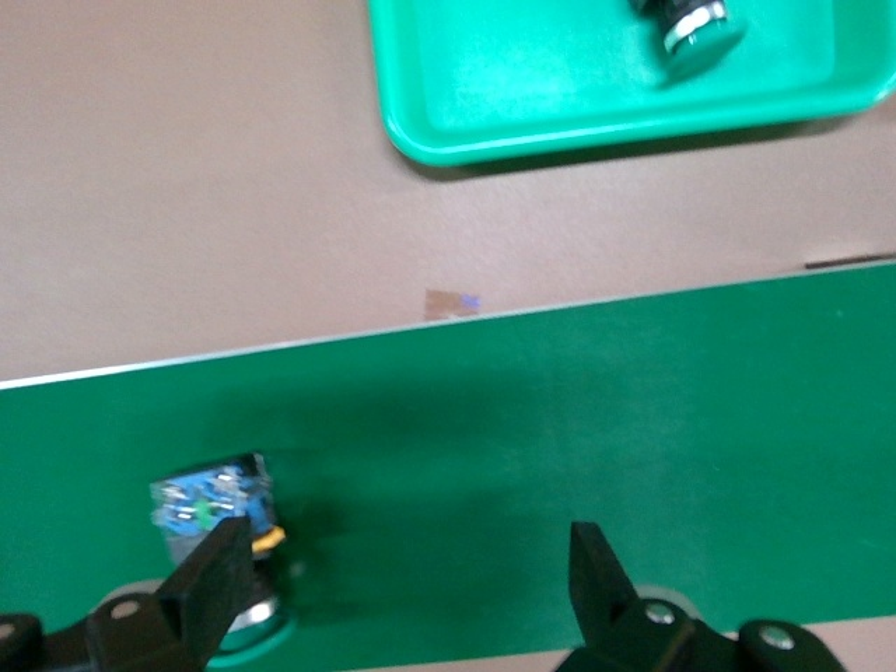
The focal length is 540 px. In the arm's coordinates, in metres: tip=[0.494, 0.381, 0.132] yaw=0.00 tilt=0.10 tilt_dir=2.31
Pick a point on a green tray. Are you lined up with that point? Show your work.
Green tray: at (486, 80)
Going straight down, the gripper lands at: (434, 473)
Error right in the picture ≈ 0.025 m
Error up in the picture ≈ 0.190 m
Picture right, in the arm's axes = (cos(yaw), sin(yaw)) = (cos(0.00), sin(0.00)) = (1.000, 0.000)
Picture up, in the arm's axes = (-sin(yaw), cos(yaw)) = (0.000, 1.000)
Move = error right × picture right + error up × picture up = 0.025 × (1.000, 0.000) + 0.190 × (0.000, 1.000) = (0.025, 0.190) m
Target = tip + move = (0.494, 0.381) + (0.025, 0.190) = (0.519, 0.571) m
Length of the move = √(0.025² + 0.190²) = 0.192 m
Lined up (within 0.02 m)? 0.192 ≥ 0.02, so no
